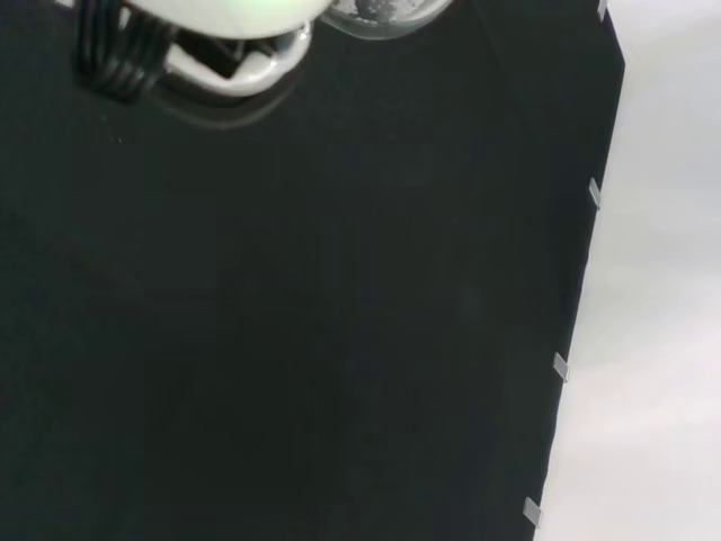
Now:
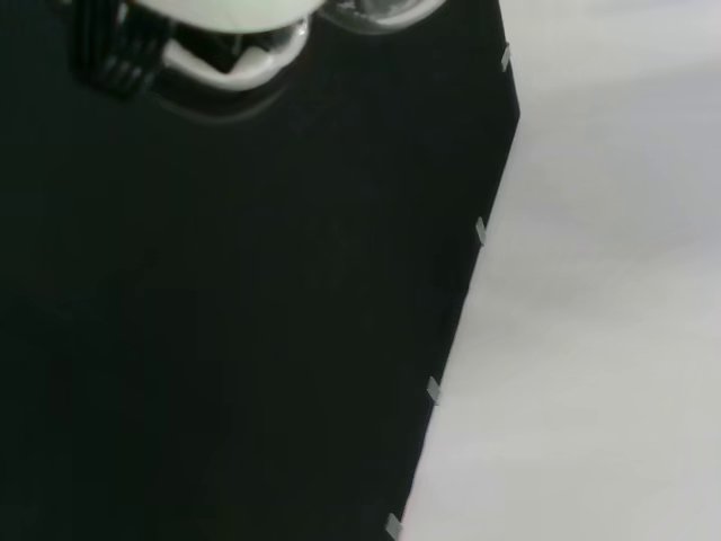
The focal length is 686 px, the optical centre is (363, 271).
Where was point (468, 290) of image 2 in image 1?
[587, 258]
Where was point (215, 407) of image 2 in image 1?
[334, 398]
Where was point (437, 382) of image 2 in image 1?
[564, 358]
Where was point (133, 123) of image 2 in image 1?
[222, 118]
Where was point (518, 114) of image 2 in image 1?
[623, 64]
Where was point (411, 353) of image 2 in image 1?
[532, 329]
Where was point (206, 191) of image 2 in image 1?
[301, 179]
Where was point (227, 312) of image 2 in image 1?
[335, 301]
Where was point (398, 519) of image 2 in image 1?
[535, 502]
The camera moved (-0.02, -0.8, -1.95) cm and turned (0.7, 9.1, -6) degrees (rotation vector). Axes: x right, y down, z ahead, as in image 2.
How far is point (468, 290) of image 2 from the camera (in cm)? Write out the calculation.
Match in image 1: (587, 258)
Lens distortion: small
With the camera's turn undone = (587, 258) rotated by (-0.7, -9.1, 6) degrees = (471, 284)
Shift in y = 284 - 290 = -6 px, too small to triangulate
Depth by eye ≈ 92.8 cm
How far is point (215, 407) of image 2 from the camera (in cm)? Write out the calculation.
Match in image 1: (334, 398)
Lens distortion: small
With the camera's turn undone = (334, 398) rotated by (-0.7, -9.1, 6) degrees = (209, 400)
Shift in y = 400 - 407 = -7 px, too small to triangulate
Depth by eye ≈ 47.3 cm
